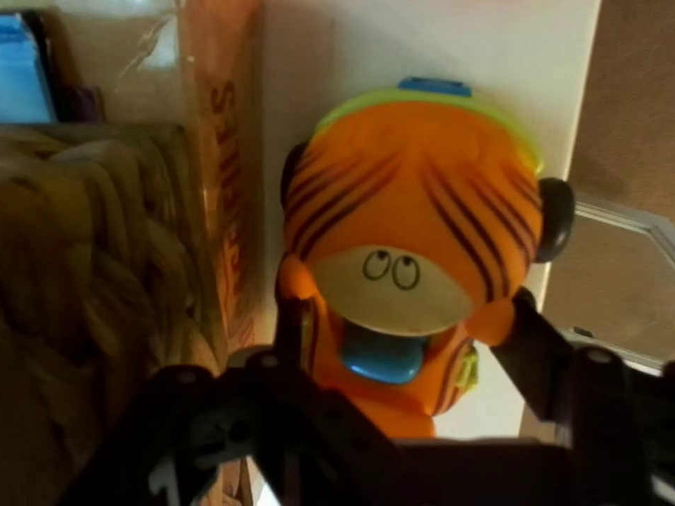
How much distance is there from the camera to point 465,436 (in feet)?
0.834

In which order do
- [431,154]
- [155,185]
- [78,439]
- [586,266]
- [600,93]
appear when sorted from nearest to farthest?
[78,439]
[155,185]
[431,154]
[600,93]
[586,266]

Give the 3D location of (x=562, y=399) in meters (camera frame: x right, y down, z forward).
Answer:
(0.056, 0.037, 0.132)

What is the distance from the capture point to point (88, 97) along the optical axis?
0.490 ft

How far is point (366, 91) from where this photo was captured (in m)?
0.187

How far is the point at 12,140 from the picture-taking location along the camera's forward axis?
12.4 centimetres

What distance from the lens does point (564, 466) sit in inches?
3.60

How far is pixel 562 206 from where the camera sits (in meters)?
0.167

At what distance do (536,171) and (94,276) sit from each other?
12.8 cm

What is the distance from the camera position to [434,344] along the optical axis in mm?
169

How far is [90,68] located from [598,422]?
0.154 m

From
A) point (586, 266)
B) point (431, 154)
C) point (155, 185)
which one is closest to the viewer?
point (155, 185)

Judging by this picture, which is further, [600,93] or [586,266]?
[586,266]

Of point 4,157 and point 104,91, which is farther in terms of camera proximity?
point 104,91

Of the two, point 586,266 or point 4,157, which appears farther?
point 586,266

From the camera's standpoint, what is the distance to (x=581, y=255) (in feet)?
4.276

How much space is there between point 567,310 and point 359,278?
137.7cm

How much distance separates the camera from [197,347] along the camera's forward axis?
0.495ft

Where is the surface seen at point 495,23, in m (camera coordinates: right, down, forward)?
(0.051, -0.074, 0.171)

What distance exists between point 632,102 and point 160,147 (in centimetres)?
123.7

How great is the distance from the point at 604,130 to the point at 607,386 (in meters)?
1.213

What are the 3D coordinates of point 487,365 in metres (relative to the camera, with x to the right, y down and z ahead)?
(0.066, 0.050, 0.233)

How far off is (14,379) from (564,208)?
15.5cm
